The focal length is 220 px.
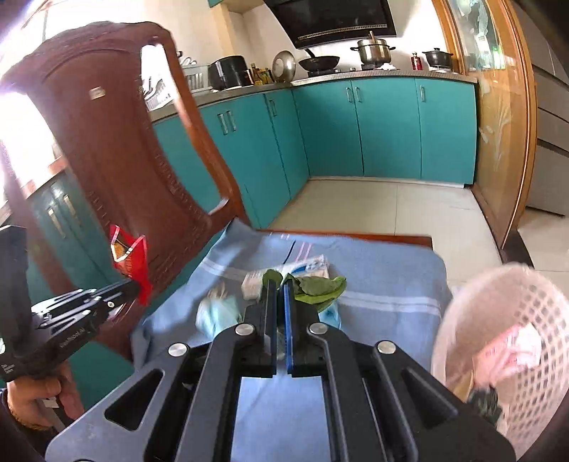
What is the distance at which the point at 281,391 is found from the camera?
195mm

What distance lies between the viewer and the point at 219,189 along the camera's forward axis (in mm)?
443

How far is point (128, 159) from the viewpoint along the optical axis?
0.295m

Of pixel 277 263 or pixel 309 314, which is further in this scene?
pixel 277 263

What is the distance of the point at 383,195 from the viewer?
1.225 metres

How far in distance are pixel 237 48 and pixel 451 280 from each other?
7.021 ft

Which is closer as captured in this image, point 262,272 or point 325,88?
point 262,272

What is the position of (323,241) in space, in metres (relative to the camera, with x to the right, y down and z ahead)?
(0.074, 0.018, 0.383)

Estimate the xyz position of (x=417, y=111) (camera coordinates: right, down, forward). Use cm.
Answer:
(80.6, -71.5, 97.2)

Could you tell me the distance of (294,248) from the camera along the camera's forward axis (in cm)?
39.2

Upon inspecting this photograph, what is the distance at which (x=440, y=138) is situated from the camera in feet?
3.252

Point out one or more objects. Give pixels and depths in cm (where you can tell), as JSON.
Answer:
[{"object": "pink-white mesh basket", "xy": [533, 377]}, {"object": "white packet", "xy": [306, 267], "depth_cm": 32.6}, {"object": "green leaf", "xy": [317, 288]}, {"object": "small white box", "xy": [253, 284], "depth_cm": 31.9}, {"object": "brown plastic chair", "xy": [117, 149], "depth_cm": 27.9}, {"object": "cloth", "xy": [384, 270], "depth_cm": 29.3}]

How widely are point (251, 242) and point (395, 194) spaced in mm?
1112

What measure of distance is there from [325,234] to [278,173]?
34.29 inches

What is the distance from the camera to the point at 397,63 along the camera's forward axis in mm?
1094

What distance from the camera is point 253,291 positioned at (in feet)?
1.040

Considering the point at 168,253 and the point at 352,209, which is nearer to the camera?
the point at 168,253

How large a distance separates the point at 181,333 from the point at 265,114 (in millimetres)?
1075
